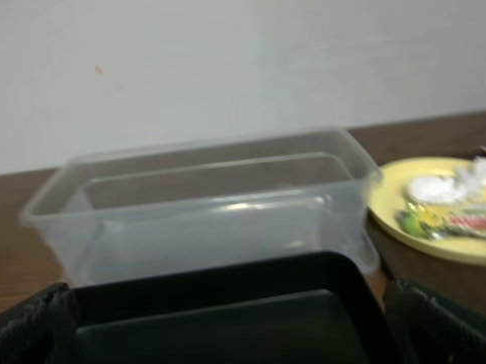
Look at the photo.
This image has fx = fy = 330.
[request] how far ahead along the gripper direction is the yellow plate seen at <469, 251>
(Unit: cm) Round it.
[reply] 18
[request] can u tell if the yellow plate seen at <469, 251> is left or right of gripper
[reply] right
